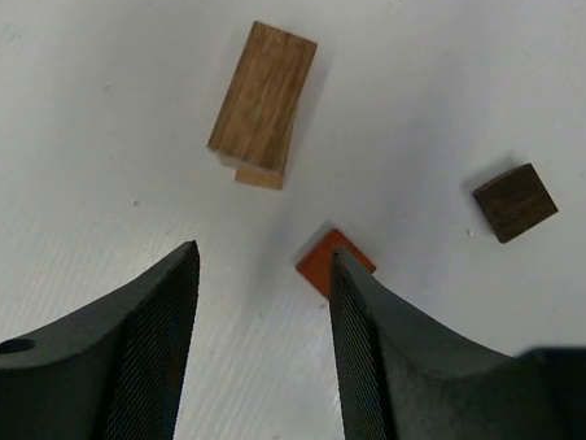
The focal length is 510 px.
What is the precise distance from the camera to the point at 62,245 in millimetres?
265

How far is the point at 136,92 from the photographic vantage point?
269 mm

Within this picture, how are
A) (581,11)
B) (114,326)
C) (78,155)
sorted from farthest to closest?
(581,11) > (78,155) > (114,326)

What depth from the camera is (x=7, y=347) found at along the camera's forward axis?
77 millimetres

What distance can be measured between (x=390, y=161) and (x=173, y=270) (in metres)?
0.183

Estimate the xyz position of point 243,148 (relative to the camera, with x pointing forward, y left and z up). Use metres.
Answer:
(0.214, 0.021, 0.030)

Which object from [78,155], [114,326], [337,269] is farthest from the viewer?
[78,155]

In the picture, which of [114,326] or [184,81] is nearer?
[114,326]

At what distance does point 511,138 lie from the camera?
0.927 ft

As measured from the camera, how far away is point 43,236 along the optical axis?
0.264 meters

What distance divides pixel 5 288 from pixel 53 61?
0.123 m

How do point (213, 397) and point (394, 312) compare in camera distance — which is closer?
point (394, 312)

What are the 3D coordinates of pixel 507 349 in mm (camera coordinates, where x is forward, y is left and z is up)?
(280, -116, -70)

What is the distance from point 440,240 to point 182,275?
0.607 feet

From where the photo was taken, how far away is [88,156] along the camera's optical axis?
0.267 metres

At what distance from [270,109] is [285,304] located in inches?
4.25

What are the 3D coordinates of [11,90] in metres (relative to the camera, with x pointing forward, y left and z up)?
(0.265, 0.152, 0.070)

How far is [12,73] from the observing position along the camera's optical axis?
26.5cm

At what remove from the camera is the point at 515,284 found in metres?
0.281

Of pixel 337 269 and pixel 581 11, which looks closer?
pixel 337 269

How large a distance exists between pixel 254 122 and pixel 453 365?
0.534 feet

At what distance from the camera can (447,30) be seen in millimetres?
281

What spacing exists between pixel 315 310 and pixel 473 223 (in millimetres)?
99
